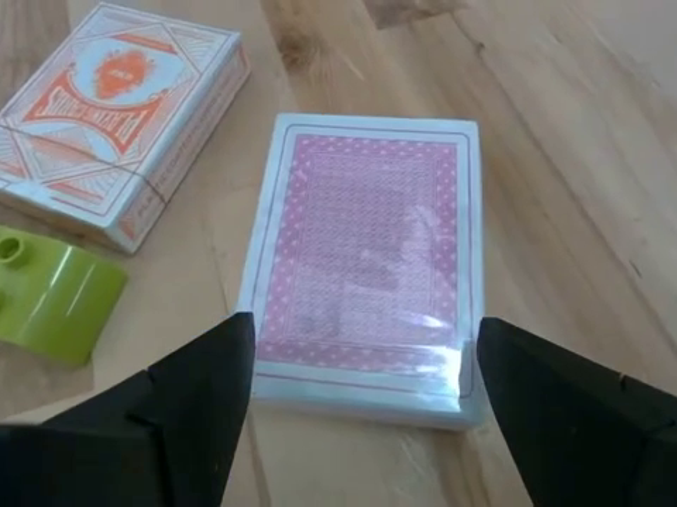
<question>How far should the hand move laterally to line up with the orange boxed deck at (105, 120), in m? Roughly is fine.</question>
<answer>0.09 m to the left</answer>
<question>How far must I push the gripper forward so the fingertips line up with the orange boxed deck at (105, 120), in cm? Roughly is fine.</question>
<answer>7 cm</answer>
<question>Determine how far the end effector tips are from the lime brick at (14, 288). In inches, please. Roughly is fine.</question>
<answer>4 in</answer>
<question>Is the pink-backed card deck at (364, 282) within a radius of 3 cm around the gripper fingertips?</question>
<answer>yes</answer>
